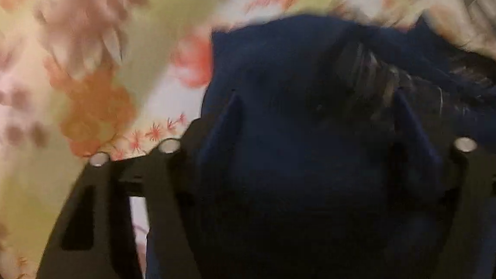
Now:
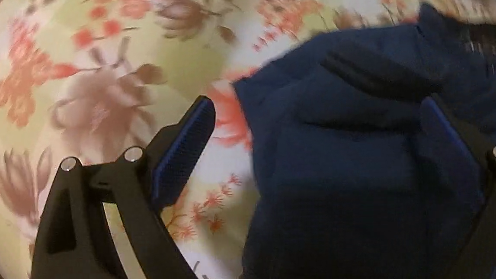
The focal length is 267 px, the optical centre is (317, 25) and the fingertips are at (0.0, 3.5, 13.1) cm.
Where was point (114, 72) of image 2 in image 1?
out of view
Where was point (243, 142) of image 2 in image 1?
[203, 87]
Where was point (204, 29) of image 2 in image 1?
out of view
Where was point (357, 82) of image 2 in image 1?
[325, 59]
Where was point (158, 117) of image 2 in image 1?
[132, 38]
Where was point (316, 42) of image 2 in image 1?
[303, 19]
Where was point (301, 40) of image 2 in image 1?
[289, 14]
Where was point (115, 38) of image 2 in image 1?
out of view
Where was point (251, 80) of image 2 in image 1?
[228, 32]
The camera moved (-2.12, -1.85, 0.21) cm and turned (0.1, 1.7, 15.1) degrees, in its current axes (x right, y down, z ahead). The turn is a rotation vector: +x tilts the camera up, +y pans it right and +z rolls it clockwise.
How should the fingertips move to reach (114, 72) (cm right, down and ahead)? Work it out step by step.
Same point in image 1: out of view, so can't triangulate
Estimated depth ≈ 14.7 cm
Right of the camera ≈ -14.4 cm
Down from the camera ≈ 3.4 cm
From the fingertips = (right, down, depth) − fingertips = (-14.4, 3.4, 14.7) − (0.0, 3.5, 13.1) = (-14.4, -0.1, 1.6) cm
If I closed now, would that point be between the fingertips? no
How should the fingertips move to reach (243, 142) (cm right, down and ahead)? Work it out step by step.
Same point in image 1: (203, 87)
Lens distortion: large, but it has little effect on this depth
With the camera's turn undone = (203, 87) rotated by (-0.1, -1.7, -15.1) degrees = (214, 117)
Disparity in x = 214 − 243 = -29 px
Pixels from centre = 214 − 317 = -103 px
Depth = (focal length × move right − pixels from centre × move ahead) ÷ disparity = (267 × (-2.12) − (-103) × 0.21) ÷ (-29) = (-566.04 − (-21.63)) ÷ (-29) = -544.41 ÷ (-29) = 18.8 cm
Right of the camera ≈ -5.8 cm
Down from the camera ≈ 9.1 cm
From the fingertips = (right, down, depth) − fingertips = (-5.8, 9.1, 18.8) − (0.0, 3.5, 13.1) = (-5.8, 5.6, 5.7) cm
If I closed now, would that point be between the fingertips? no
